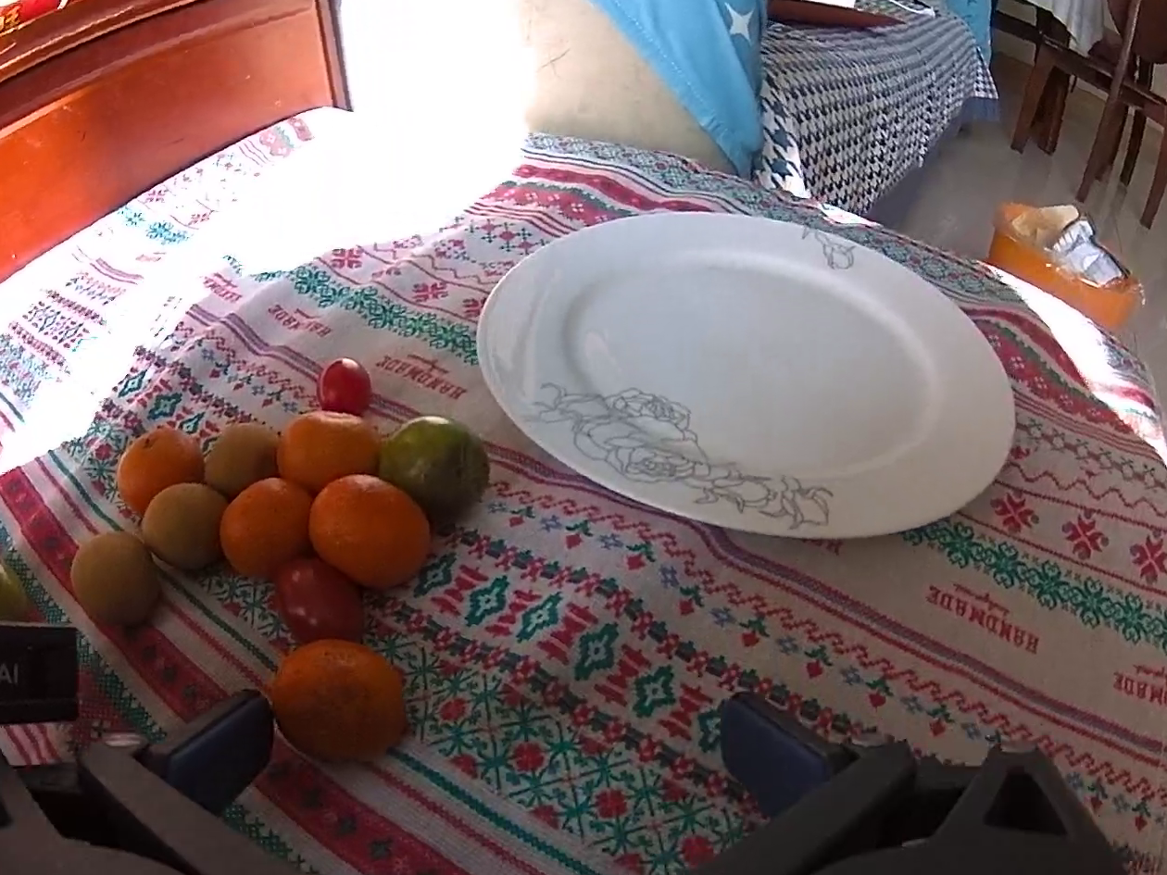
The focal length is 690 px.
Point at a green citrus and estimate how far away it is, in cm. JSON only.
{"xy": [432, 467], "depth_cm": 18.8}
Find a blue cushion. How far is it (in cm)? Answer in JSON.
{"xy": [673, 14], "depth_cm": 29.2}
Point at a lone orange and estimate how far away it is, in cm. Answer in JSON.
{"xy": [340, 699], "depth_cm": 14.8}
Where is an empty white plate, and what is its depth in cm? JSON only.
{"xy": [746, 370], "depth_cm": 23.3}
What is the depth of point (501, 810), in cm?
14.7
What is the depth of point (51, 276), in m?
0.334
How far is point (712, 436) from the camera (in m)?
0.212
